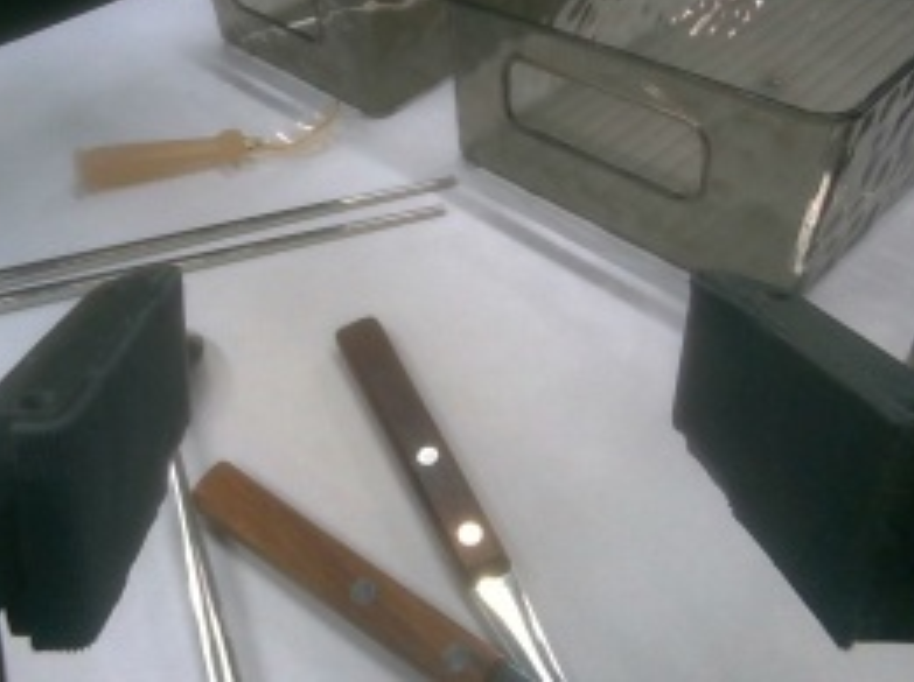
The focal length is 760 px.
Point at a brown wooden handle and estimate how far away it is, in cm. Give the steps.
Location: (365, 596)
Opposite edges: (329, 607), (364, 559)
Apparent span = √((364 − 329)² + (607 − 559)²) = 59 px
Actual span ≈ 1.4 cm
Depth = focal length × actual span / apparent span = 760 × 1.4 / 59 = 18.0 cm
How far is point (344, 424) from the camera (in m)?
0.242
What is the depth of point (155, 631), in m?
0.201
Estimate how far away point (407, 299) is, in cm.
28.0
